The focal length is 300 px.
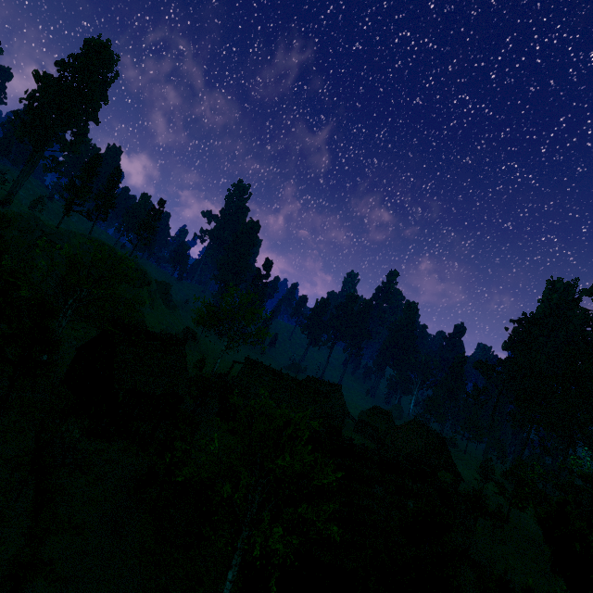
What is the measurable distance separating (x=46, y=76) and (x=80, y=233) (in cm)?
3086

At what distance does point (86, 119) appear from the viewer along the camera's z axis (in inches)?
2697

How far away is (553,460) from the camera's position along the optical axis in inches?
2874

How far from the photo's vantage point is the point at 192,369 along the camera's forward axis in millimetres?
52156

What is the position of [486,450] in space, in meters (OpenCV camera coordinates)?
(41.74, 33.82, 65.00)

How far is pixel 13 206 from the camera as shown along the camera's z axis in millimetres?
73875

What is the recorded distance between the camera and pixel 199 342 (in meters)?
73.9

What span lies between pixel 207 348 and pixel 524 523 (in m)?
66.1

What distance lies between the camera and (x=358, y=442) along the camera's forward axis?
182 ft

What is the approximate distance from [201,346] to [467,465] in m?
66.0

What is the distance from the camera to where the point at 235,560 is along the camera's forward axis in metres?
13.4

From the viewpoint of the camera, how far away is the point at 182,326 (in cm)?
7644

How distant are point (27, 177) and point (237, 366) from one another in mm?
61963

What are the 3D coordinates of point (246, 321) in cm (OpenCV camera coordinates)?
(-773, 390, 4541)

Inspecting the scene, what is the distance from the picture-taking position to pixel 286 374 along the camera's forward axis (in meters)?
41.6

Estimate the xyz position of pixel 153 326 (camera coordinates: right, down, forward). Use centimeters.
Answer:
(-3009, 633, 6231)
